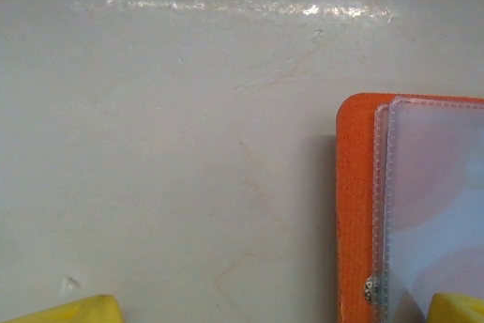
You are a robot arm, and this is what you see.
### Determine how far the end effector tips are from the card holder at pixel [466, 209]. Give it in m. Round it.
0.06 m

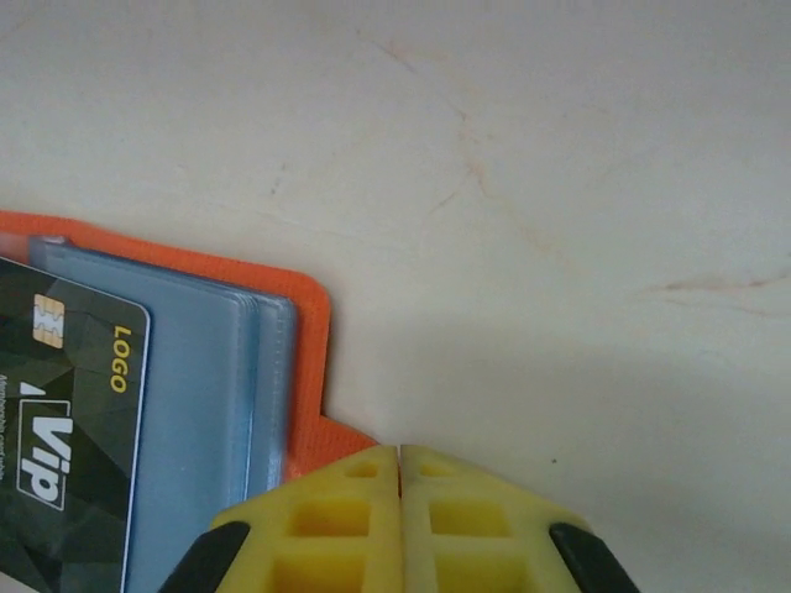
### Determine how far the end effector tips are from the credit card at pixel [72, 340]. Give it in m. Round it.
0.08 m

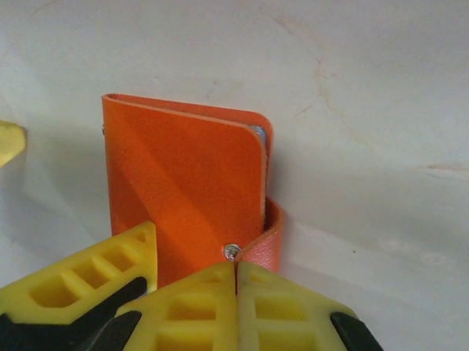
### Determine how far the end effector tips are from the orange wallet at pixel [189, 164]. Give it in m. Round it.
0.04 m

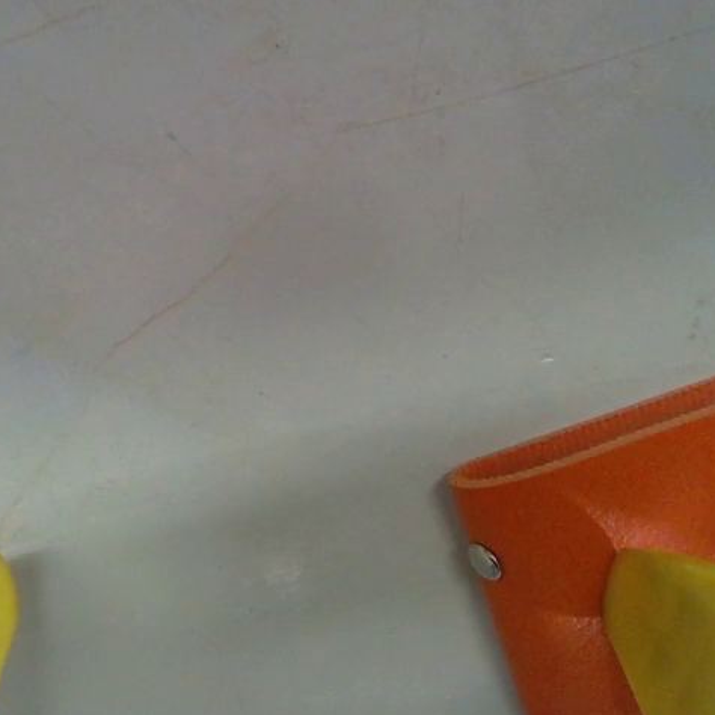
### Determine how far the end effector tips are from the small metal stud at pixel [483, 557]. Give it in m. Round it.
0.03 m

